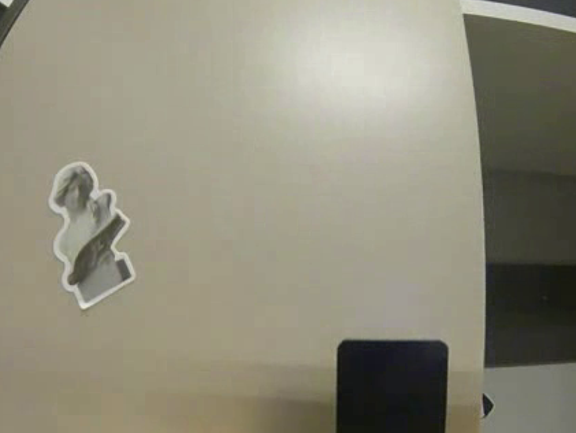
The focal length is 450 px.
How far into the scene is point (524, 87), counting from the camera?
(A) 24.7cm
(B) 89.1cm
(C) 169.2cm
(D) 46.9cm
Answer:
(A)
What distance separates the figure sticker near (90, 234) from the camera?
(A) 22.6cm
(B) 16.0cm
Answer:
(B)
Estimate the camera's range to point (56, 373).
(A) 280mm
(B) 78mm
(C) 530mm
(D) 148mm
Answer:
(D)
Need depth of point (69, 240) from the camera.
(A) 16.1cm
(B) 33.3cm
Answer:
(A)
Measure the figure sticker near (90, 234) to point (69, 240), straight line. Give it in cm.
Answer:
1.1cm
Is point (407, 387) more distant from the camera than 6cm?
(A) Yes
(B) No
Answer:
(A)
